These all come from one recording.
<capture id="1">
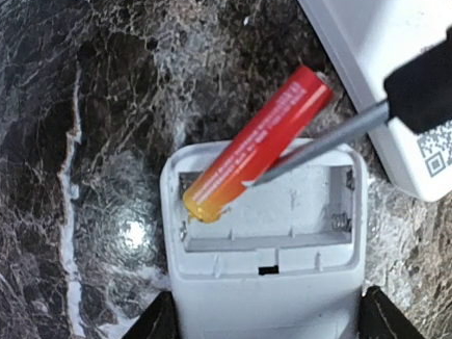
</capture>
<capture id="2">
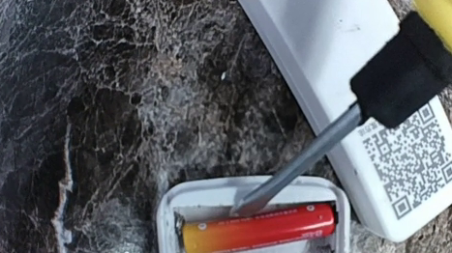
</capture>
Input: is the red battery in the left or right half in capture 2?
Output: right
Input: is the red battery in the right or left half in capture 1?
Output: right
